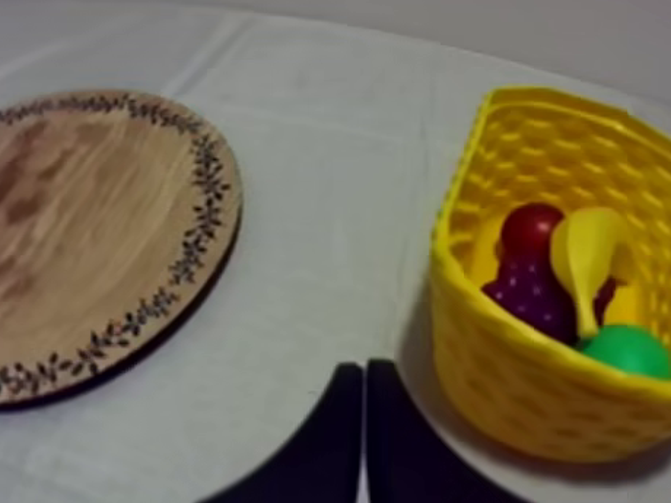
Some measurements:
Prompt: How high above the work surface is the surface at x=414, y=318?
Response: 0 millimeters

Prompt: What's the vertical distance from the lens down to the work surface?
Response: 266 millimeters

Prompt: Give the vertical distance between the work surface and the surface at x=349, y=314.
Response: 0 millimeters

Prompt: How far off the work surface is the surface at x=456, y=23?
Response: 25 millimeters

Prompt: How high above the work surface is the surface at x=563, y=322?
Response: 44 millimeters

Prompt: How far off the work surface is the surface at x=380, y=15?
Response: 16 millimeters

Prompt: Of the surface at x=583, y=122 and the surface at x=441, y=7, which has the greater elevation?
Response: The surface at x=583, y=122

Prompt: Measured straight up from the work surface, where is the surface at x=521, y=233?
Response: 32 millimeters

